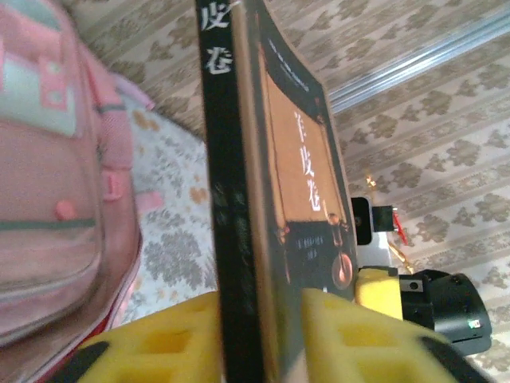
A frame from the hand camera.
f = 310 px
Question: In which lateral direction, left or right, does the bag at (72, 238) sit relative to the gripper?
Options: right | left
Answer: left

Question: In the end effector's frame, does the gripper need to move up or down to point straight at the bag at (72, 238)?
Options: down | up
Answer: down

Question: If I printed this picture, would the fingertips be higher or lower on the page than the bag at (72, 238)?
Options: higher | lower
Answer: lower

